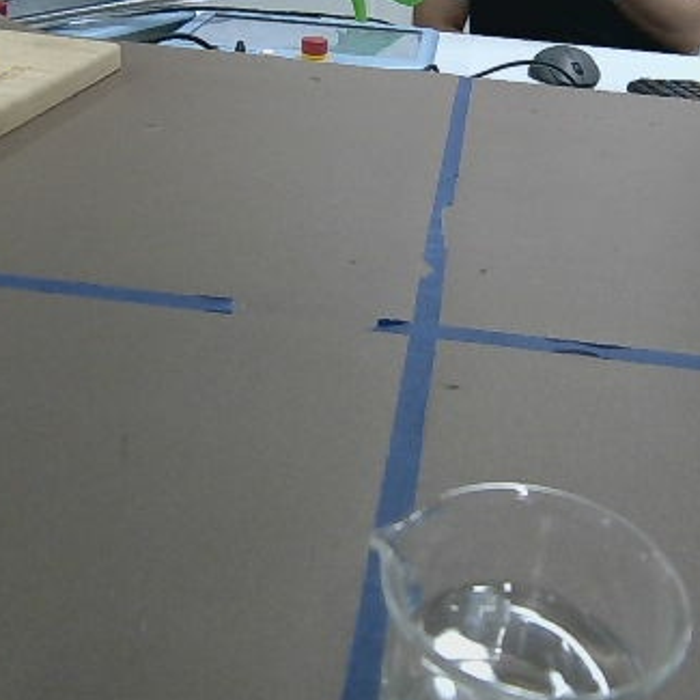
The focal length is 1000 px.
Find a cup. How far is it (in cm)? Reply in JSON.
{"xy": [541, 614], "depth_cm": 19.0}
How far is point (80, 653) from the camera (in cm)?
21.6
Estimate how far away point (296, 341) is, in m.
0.351
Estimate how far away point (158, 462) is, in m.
0.280
